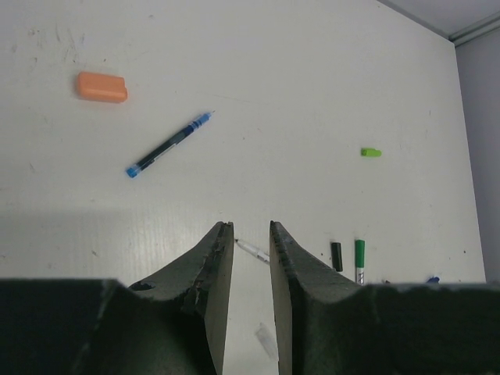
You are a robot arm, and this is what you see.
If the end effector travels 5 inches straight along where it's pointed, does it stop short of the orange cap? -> yes
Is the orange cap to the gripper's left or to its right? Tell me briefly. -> For the orange cap, it's left.
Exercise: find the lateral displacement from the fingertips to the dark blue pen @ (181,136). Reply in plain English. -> Roughly 3.0 inches to the left for the dark blue pen @ (181,136).
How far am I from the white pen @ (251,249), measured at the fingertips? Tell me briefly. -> About 8.9 inches straight-line.
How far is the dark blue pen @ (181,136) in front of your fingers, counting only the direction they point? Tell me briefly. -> About 6.8 inches.
